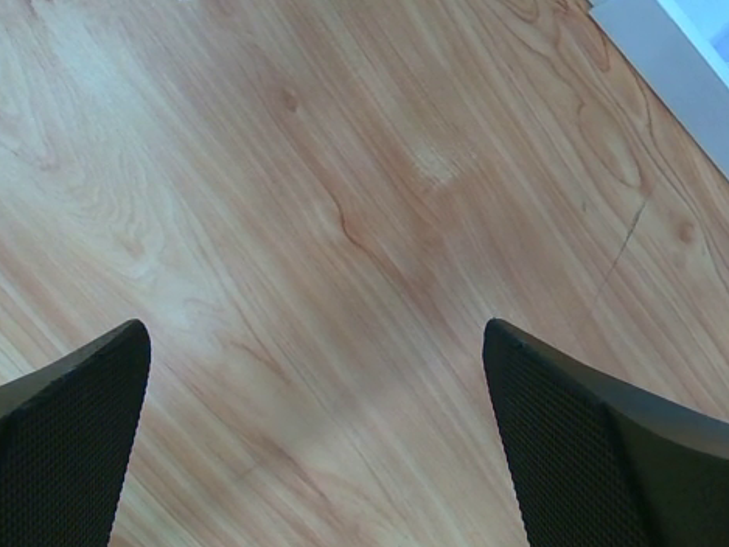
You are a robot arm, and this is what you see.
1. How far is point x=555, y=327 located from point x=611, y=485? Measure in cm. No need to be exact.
It's about 19 cm.
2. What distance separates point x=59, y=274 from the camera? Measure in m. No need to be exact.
I'd estimate 0.25 m.
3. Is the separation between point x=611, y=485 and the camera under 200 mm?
Yes
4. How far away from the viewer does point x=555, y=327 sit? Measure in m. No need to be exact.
Maybe 0.28 m.
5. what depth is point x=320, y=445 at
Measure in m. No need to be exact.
Estimated at 0.27 m.
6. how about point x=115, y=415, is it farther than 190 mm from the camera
No
